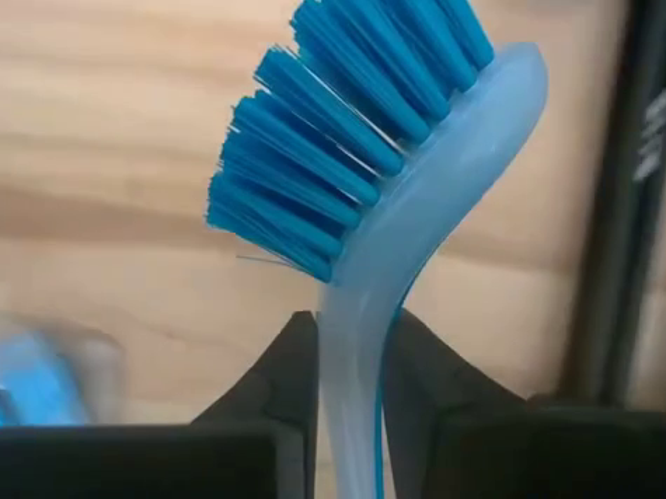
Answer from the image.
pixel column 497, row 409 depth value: 6.2 centimetres
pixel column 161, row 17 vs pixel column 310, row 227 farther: pixel column 161, row 17
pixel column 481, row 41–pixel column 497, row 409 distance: 7.5 centimetres
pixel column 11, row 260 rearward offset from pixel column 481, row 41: 11.1 centimetres
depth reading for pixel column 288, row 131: 9.4 centimetres
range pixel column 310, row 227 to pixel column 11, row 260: 18.7 centimetres
